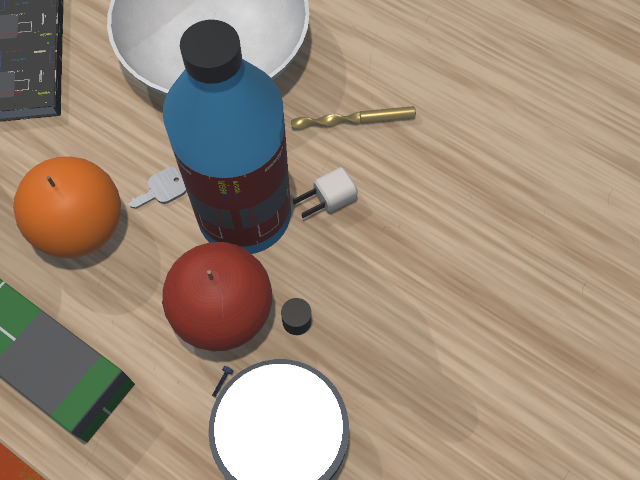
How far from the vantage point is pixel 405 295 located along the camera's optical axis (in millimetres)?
525

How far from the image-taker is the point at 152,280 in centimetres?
52.9

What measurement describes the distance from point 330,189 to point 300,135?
6.4cm

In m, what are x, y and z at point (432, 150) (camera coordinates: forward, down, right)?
(0.572, -0.068, 0.085)

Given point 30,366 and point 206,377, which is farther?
point 206,377

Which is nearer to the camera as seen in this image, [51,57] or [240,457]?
[240,457]

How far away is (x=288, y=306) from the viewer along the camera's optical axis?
0.501 metres

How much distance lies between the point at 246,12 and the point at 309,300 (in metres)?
0.254

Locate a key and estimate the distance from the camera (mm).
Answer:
[162, 188], 555 mm

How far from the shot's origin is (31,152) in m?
0.571

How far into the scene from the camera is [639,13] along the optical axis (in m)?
0.626

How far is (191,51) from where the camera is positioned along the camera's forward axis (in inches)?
14.78

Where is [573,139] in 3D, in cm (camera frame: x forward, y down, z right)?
(57.6, -7.7, 19.3)

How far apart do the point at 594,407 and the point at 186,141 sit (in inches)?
12.22

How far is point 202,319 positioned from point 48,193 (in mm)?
132

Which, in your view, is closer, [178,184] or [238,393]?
[238,393]

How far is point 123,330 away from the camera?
51.4 centimetres

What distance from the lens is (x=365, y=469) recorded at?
0.477 metres
